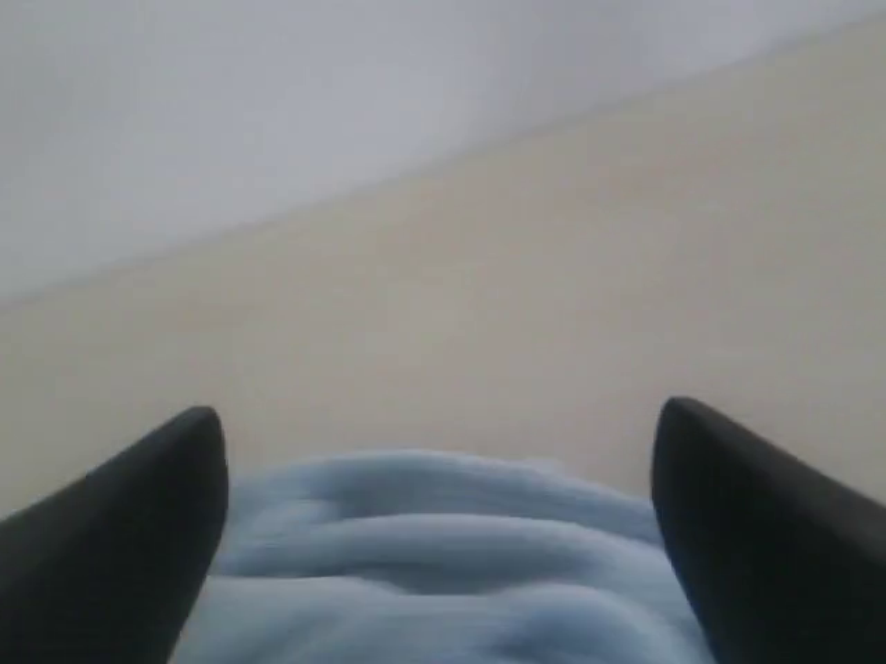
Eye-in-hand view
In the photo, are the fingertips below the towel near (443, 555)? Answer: No
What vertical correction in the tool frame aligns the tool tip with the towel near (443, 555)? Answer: 150 mm down
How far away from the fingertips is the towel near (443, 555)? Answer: About 216 mm
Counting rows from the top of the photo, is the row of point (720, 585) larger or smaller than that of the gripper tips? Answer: Larger
